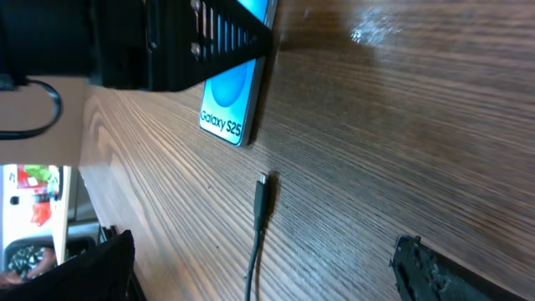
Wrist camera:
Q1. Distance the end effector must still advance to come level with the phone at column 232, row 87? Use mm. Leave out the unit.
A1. 132

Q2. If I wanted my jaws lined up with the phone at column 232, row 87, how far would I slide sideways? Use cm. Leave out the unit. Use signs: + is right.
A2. -2.5

